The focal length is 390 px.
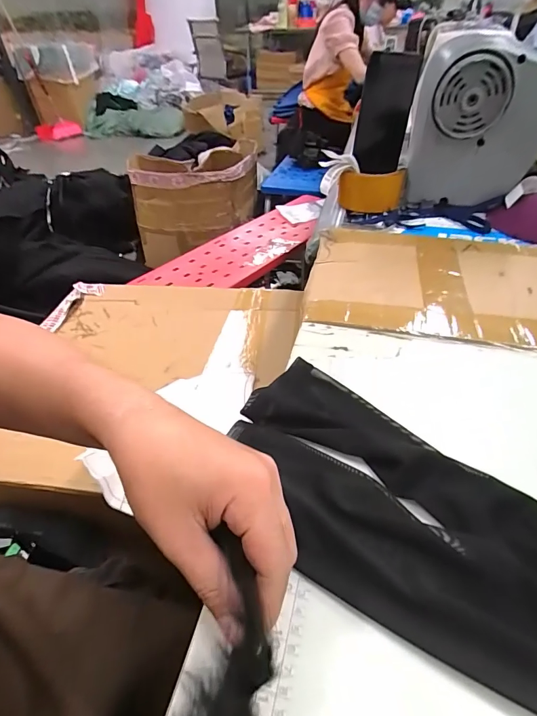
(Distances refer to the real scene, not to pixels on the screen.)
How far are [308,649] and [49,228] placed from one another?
2.426m

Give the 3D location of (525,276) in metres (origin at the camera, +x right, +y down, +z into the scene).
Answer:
(0.323, -0.101, 0.488)

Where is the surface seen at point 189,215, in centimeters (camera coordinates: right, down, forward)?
(-32.8, -58.9, 164.2)

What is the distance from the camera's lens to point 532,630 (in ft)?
0.660

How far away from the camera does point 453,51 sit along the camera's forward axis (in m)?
0.528

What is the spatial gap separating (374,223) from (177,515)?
554 mm

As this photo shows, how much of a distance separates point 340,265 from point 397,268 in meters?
0.076

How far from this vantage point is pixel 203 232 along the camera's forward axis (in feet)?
5.523

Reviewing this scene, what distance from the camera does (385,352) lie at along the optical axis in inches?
15.90

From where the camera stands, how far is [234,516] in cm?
20.0

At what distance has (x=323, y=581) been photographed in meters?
0.237

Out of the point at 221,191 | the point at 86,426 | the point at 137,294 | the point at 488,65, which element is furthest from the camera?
the point at 221,191

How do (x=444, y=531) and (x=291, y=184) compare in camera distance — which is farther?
(x=291, y=184)

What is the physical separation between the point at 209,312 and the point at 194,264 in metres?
0.495

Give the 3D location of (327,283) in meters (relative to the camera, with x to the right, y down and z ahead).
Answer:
(0.077, -0.097, 0.512)

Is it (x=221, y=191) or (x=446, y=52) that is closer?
(x=446, y=52)

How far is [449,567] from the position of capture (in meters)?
0.231

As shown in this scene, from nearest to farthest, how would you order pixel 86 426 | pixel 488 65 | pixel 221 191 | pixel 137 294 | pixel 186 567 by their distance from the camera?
1. pixel 186 567
2. pixel 86 426
3. pixel 488 65
4. pixel 137 294
5. pixel 221 191

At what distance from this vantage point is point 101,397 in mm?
233

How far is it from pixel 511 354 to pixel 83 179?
2.492m

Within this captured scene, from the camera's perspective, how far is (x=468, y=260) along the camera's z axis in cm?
52.5

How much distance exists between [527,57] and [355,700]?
2.323ft

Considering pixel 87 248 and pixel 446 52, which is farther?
pixel 87 248
